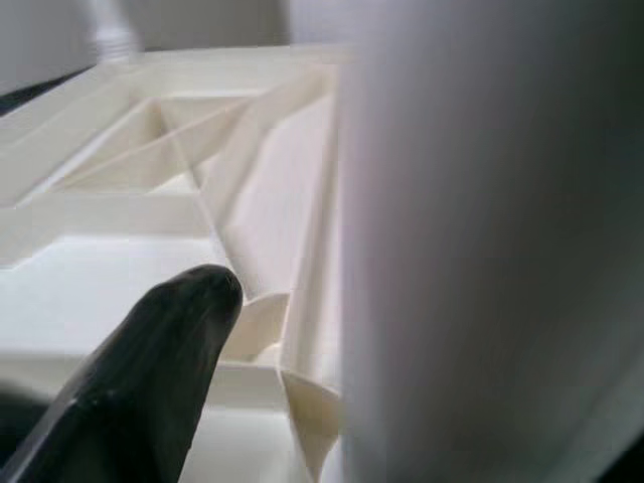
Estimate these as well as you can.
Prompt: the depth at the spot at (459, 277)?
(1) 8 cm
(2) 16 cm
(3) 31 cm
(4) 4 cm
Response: (1) 8 cm

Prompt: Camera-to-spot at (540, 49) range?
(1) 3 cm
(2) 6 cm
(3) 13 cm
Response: (2) 6 cm

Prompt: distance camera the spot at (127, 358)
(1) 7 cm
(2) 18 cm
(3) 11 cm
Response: (1) 7 cm

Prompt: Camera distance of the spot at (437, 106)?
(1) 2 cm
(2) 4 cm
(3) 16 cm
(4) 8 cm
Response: (4) 8 cm

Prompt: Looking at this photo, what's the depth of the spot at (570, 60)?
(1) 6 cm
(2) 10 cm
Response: (1) 6 cm

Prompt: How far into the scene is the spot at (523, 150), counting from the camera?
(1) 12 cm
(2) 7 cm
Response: (2) 7 cm

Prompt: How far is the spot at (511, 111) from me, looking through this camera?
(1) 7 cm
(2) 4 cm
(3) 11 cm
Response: (1) 7 cm

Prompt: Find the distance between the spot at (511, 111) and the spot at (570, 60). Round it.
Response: 1 cm

